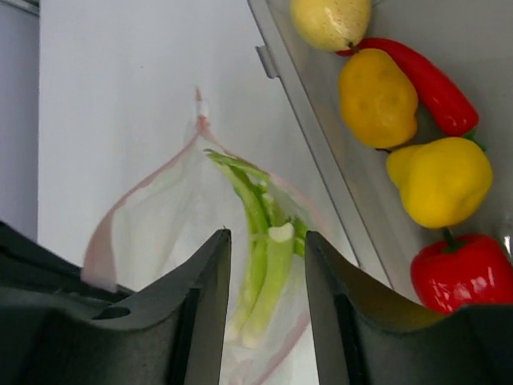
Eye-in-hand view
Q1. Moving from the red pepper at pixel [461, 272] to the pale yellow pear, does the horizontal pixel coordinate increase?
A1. No

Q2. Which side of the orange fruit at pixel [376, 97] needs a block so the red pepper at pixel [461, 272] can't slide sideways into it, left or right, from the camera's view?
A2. Right

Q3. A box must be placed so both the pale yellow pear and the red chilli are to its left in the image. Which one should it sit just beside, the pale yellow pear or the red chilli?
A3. The red chilli

